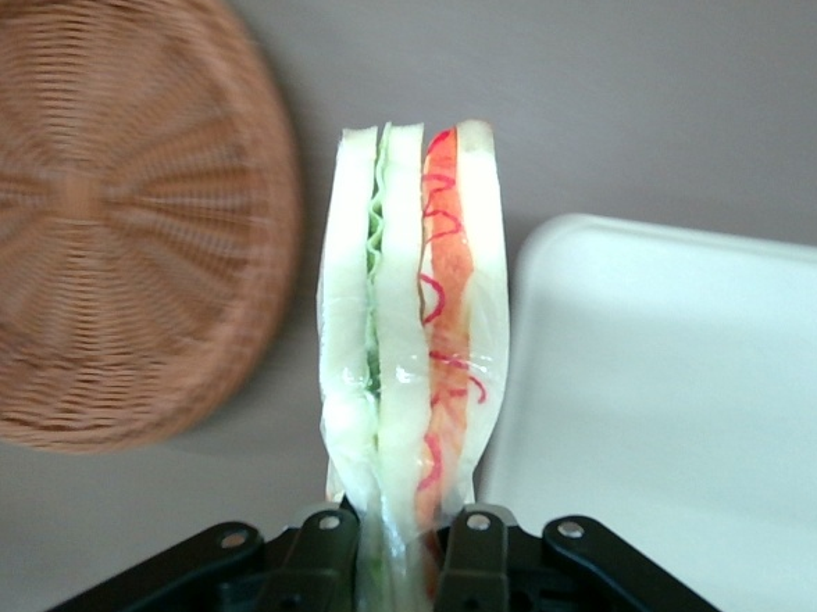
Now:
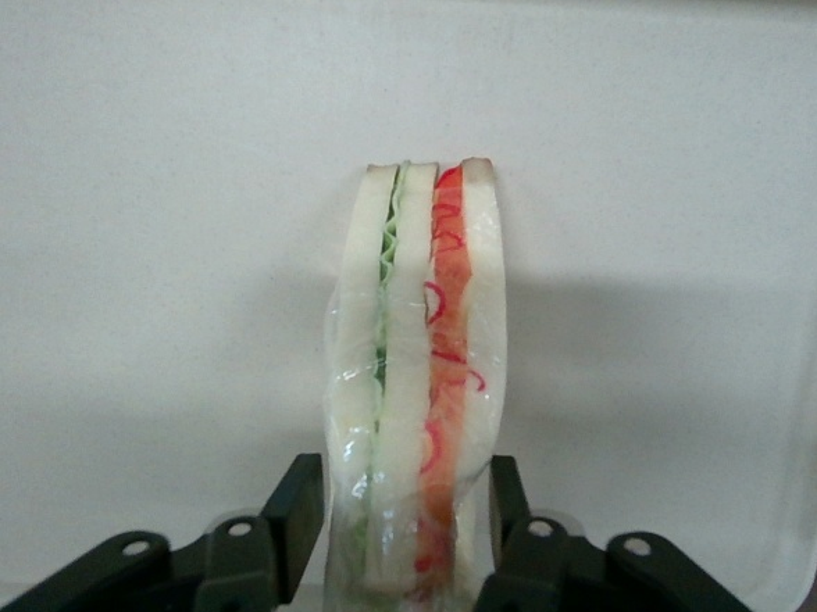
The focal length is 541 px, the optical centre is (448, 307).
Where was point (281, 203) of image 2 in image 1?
[764, 383]
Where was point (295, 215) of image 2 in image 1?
[771, 391]
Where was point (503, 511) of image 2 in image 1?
on the gripper
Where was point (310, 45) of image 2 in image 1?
[810, 295]
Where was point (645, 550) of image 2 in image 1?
on the gripper
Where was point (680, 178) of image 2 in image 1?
out of view
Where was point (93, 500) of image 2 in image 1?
hidden
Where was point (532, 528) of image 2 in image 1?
on the gripper
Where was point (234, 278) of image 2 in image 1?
[720, 423]
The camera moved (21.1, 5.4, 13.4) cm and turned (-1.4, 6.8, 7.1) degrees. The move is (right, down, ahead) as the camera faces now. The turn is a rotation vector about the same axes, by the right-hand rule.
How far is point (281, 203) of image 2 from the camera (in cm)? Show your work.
Match in image 1: (764, 383)
Lens distortion: small
Without the rotation = (764, 383) rotated by (1.4, -6.8, -7.1) degrees = (688, 332)
Parallax in x = 688 - 281 = 407 px
Pixels from centre = 688 - 448 = 240 px
Depth = (focal length * move right - pixels from centre * move ahead) / parallax = (541 * 21.1 - 240 * 13.4) / 407 = (11415.1 - 3216) / 407 = 8199.1 / 407 = 20.1 cm
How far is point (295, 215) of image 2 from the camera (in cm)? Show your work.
Match in image 1: (771, 391)
Lens distortion: small
Without the rotation = (771, 391) rotated by (1.4, -6.8, -7.1) degrees = (695, 339)
Parallax in x = 695 - 295 = 400 px
Pixels from centre = 695 - 448 = 247 px
Depth = (focal length * move right - pixels from centre * move ahead) / parallax = (541 * 21.1 - 247 * 13.4) / 400 = (11415.1 - 3309.8) / 400 = 8105.3 / 400 = 20.3 cm
